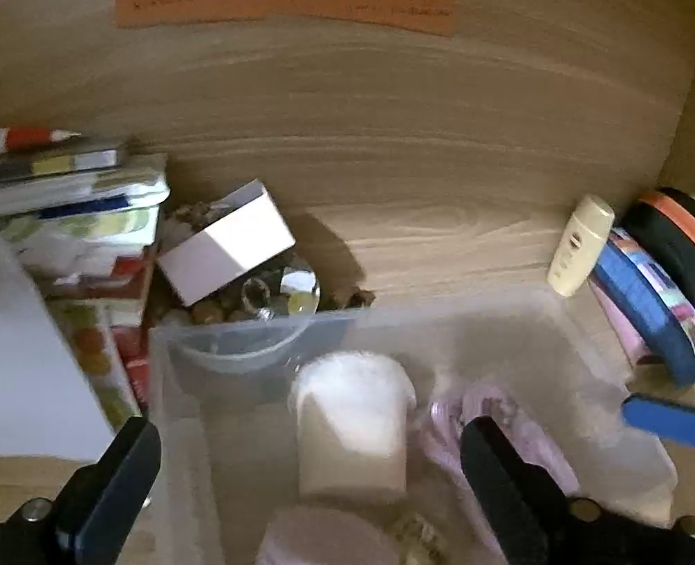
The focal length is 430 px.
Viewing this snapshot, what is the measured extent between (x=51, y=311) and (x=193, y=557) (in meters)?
0.13

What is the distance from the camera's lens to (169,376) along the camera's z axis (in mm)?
194

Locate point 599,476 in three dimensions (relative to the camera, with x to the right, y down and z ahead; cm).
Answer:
(18.3, 13.2, 24.0)

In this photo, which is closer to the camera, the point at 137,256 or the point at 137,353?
the point at 137,256

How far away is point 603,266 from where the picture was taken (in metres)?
0.36

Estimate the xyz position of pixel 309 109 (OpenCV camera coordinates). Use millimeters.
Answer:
(-23, -111, 256)

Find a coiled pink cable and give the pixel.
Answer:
(534, 442)

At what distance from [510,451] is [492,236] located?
31.3cm

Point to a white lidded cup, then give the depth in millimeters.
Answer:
(353,422), 191 millimeters

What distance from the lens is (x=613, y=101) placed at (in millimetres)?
310

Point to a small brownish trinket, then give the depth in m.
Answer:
[422,543], 0.191 m

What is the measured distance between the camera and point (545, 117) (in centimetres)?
30.7

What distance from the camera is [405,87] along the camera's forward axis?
26.4 centimetres

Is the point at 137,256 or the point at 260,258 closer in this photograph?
the point at 137,256

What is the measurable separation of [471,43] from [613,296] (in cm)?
26.2

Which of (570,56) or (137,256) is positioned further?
(570,56)

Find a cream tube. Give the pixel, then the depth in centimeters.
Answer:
(581, 245), 35.3 centimeters

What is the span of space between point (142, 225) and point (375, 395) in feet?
0.44

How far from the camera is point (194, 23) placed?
199 millimetres

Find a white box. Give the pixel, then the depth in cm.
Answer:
[228, 242], 21.9 cm

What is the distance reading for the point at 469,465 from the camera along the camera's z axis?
102 mm

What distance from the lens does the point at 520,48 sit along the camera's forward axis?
0.26 meters

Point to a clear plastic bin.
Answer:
(200, 484)
